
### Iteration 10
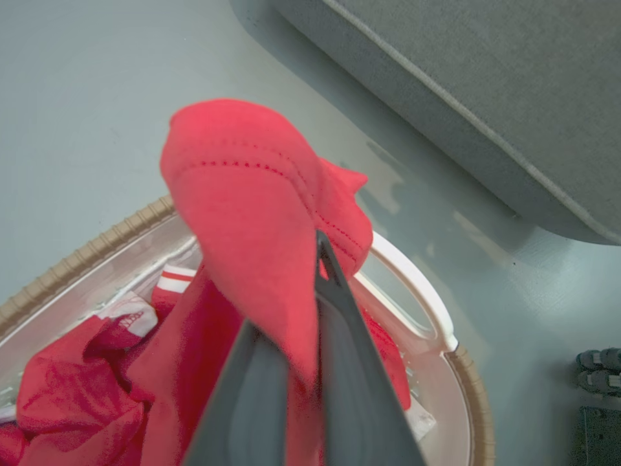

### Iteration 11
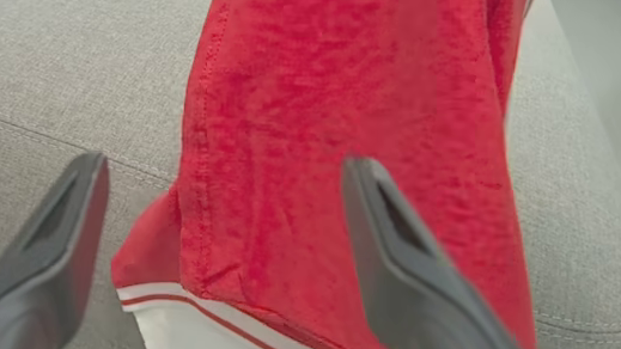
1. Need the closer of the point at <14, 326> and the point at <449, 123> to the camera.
The point at <14, 326>.
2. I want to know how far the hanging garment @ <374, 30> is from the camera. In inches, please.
8.2 inches.
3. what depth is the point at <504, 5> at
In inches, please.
7.8 inches.
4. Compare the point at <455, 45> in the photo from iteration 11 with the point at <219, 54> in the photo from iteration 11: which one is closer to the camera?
The point at <455, 45> in the photo from iteration 11.
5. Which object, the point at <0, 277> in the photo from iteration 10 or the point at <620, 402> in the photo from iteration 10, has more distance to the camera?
The point at <620, 402> in the photo from iteration 10.
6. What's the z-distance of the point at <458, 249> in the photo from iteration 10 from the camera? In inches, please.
15.6 inches.
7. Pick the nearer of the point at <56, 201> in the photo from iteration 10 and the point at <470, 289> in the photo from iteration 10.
The point at <56, 201> in the photo from iteration 10.
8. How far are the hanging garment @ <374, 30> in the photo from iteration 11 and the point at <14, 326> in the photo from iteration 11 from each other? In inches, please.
6.7 inches.
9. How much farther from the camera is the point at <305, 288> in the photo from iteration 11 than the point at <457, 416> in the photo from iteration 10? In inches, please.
2.0 inches.
